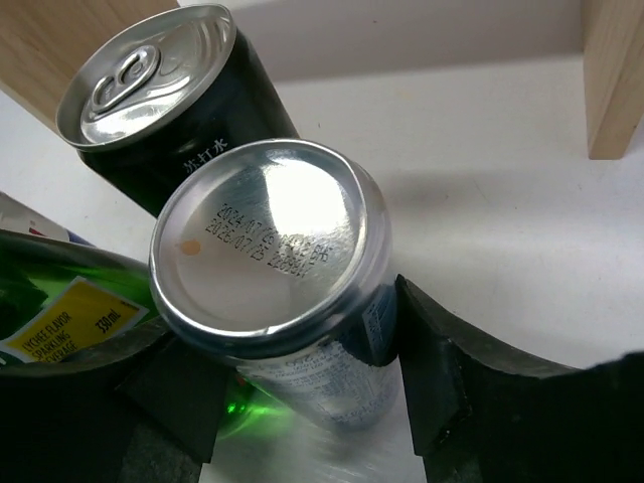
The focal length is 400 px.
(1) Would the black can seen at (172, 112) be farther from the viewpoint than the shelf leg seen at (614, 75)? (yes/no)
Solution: No.
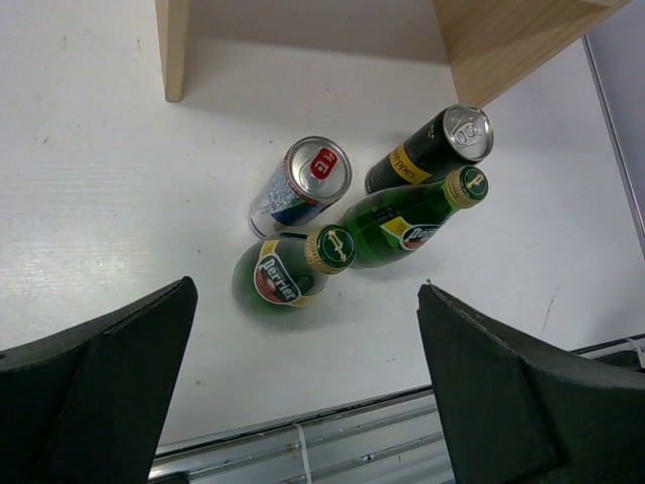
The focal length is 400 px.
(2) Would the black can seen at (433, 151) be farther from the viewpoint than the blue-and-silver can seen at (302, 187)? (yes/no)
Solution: Yes.
